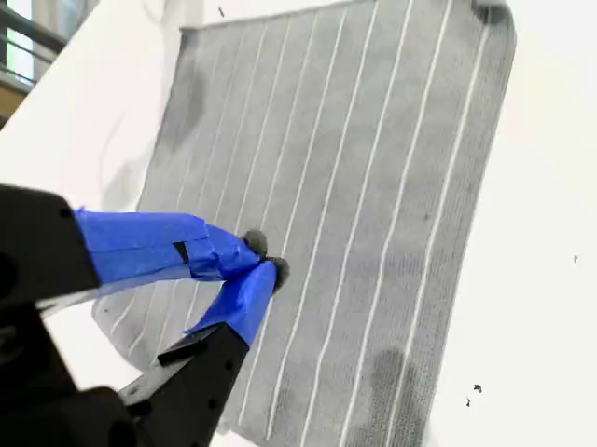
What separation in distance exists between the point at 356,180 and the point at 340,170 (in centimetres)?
1.3

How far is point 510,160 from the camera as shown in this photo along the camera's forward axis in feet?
0.696

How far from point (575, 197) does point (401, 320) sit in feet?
0.322

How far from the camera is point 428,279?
214 mm

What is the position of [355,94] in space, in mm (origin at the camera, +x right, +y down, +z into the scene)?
(34, -81, 267)

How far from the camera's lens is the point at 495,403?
7.71 inches

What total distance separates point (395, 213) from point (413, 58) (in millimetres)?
96

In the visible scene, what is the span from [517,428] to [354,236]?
119mm

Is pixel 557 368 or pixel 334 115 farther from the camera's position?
pixel 334 115

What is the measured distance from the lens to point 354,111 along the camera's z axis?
26.5cm

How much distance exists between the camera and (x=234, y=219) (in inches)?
11.41

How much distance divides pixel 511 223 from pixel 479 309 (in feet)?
0.148

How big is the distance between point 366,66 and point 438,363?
0.593 feet

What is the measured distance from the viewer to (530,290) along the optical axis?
19.7cm

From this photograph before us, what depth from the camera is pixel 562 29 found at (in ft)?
0.674

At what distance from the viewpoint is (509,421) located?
0.628 ft

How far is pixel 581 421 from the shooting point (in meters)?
0.176

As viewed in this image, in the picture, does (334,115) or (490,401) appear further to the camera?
(334,115)

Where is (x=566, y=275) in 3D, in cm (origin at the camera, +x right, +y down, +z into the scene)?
(11.9, 2.4, 19.0)

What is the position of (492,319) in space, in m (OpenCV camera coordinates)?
(0.092, 0.047, 0.204)
